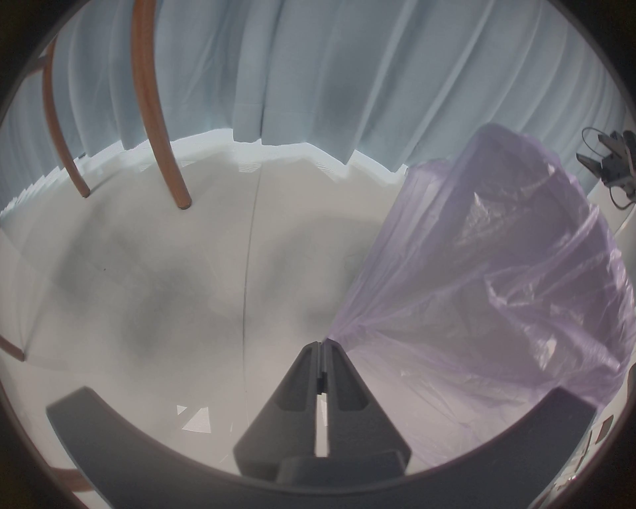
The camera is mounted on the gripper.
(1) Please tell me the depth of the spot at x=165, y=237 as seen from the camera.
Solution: The estimated depth of the spot at x=165, y=237 from the camera is 8.5 inches.
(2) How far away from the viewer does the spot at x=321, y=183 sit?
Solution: In camera coordinates, the spot at x=321, y=183 has a depth of 14.8 inches.
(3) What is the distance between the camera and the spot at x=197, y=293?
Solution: The distance between the lens and the spot at x=197, y=293 is 7.6 inches.
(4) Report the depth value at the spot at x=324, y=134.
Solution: From the lens, the spot at x=324, y=134 is about 15.3 inches away.
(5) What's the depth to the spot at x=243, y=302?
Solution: Measured from the camera, the spot at x=243, y=302 is 8.1 inches away.
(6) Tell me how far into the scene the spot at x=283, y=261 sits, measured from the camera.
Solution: The estimated depth of the spot at x=283, y=261 from the camera is 9.9 inches.
